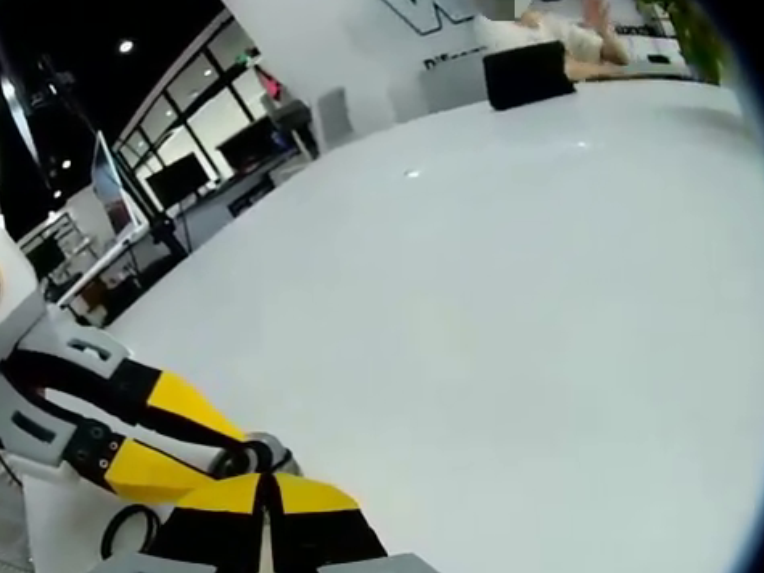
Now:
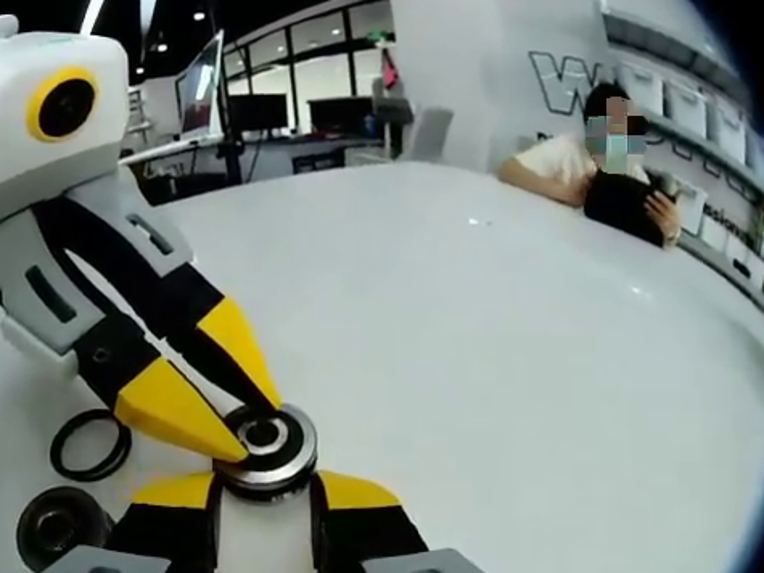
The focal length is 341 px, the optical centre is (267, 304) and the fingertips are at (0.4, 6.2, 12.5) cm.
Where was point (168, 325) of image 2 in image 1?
[132, 413]
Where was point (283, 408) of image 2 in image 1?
[249, 437]
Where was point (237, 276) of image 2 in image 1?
[197, 344]
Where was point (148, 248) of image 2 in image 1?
[92, 360]
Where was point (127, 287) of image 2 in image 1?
[94, 396]
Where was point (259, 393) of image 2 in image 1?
[222, 435]
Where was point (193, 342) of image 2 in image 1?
[153, 416]
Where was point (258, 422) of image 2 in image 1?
[233, 458]
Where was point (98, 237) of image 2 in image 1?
[55, 369]
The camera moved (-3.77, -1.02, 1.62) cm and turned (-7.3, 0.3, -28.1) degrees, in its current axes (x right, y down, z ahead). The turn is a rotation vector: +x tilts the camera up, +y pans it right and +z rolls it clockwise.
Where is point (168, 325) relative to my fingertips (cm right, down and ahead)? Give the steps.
Same point in image 1: (132, 413)
Lens distortion: too large to triangulate
Depth by eye ≈ 13.6 cm
Right of the camera ≈ -4.1 cm
Down from the camera ≈ 0.9 cm
From the fingertips = (right, down, depth) - fingertips = (-4.1, 0.9, 13.6) - (0.4, 6.2, 12.5) = (-4.5, -5.3, 1.1) cm
Between the fingers? no
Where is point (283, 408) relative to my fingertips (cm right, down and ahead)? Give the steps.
Same point in image 1: (249, 437)
Lens distortion: small
With the camera's turn undone = (249, 437) rotated by (7.3, -0.3, 28.1) degrees = (200, 367)
Shift in x = 200 - 283 = -83 px
Pixels from centre = 200 - 267 = -67 px
Depth = (focal length · move right - pixels from centre · move ahead) / shift = (341 · (-3.77) - (-67) · 1.62) / (-83) = (-1285.57 - (-108.54)) / (-83) = -1177.03 / (-83) = 14.2 cm
Right of the camera = (x - centre x) · depth / focal length = (283 - 267) · 14.2 / 341 = 0.7 cm
Down from the camera = (y - centre y) · depth / focal length = (408 - 304) · 14.2 / 341 = 4.3 cm
From the fingertips = (right, down, depth) - fingertips = (0.7, 4.3, 14.2) - (0.4, 6.2, 12.5) = (0.3, -1.9, 1.7) cm
Between the fingers? no
